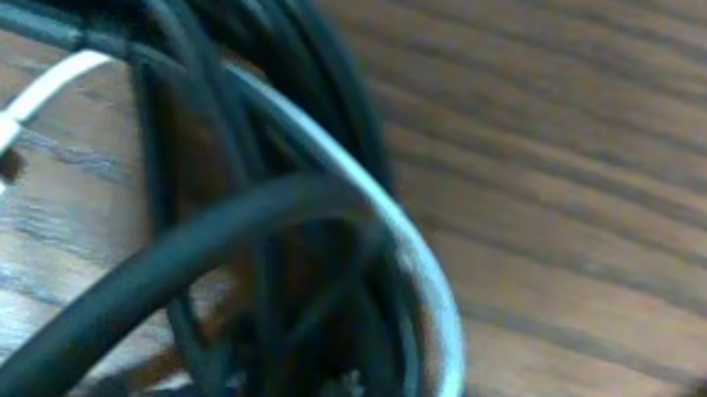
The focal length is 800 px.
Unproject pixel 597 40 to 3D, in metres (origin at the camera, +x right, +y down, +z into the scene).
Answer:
(0.040, -0.026, 0.137)

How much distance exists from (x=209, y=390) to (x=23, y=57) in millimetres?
59

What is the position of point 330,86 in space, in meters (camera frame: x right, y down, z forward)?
(-0.004, -0.017, 0.118)

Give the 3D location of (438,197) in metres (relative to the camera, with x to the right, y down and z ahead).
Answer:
(0.013, 0.000, 0.134)

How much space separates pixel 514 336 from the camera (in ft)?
0.456

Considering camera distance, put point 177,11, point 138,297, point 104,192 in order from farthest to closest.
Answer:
1. point 104,192
2. point 177,11
3. point 138,297

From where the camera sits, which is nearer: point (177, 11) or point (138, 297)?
point (138, 297)

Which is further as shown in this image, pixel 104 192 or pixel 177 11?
pixel 104 192

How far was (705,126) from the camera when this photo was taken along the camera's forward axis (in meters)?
0.142

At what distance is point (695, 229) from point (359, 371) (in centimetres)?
6.3

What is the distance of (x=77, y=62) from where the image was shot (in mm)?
121

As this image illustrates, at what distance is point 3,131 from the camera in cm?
11.9

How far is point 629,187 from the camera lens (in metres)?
0.141

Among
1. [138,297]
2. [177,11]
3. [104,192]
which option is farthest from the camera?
[104,192]

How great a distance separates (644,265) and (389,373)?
0.165ft

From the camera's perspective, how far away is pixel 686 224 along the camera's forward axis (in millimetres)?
143

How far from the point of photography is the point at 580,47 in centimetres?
13.7

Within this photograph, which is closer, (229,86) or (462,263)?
(229,86)

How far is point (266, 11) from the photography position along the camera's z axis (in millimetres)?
113

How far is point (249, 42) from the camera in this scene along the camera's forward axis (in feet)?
0.381

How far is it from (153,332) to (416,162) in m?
0.051

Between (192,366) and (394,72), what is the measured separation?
5.6 centimetres

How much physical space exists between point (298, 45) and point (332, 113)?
1.1 centimetres
